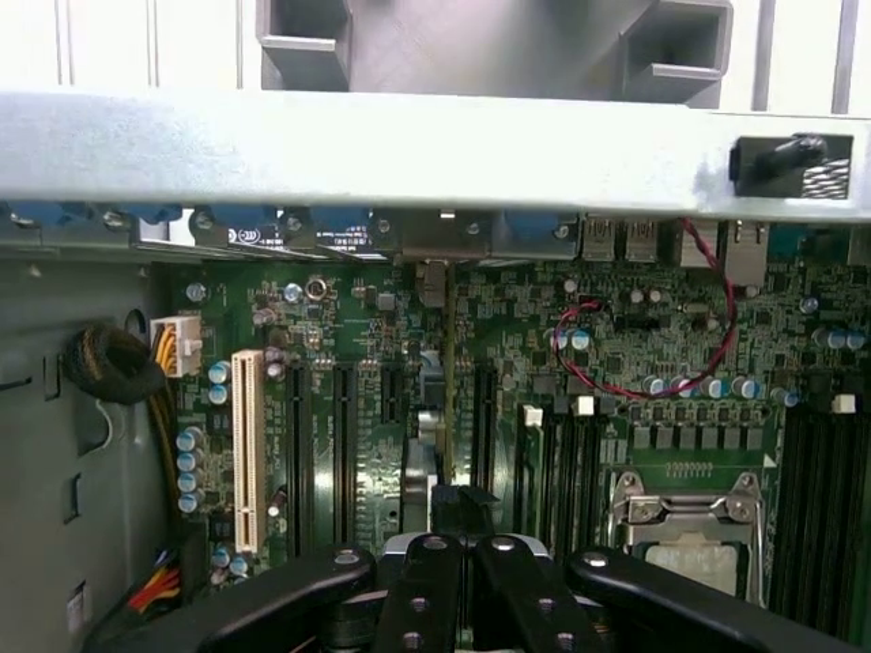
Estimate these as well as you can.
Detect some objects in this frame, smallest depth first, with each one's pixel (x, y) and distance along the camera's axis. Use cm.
black cable bundle: [106, 362]; 17.4 cm
white power connector: [187, 329]; 21.7 cm
beige PCI slot: [247, 365]; 22.1 cm
blue capacitor: [219, 373]; 22.7 cm
blue capacitor: [218, 395]; 22.8 cm
blue capacitor: [189, 438]; 22.9 cm
blue capacitor: [189, 502]; 23.0 cm
blue capacitor: [187, 461]; 23.0 cm
black PCIe slot: [344, 374]; 23.3 cm
black PCIe slot: [392, 382]; 23.3 cm
black PCIe slot: [485, 374]; 23.4 cm
blue capacitor: [221, 558]; 23.5 cm
blue capacitor: [238, 566]; 23.5 cm
black memory slot: [568, 434]; 23.8 cm
black memory slot: [589, 433]; 23.8 cm
black memory slot: [549, 460]; 23.9 cm
black PCIe slot: [300, 540]; 23.9 cm
green motherboard: [692, 480]; 24.4 cm
black PCIe slot: [824, 471]; 24.4 cm

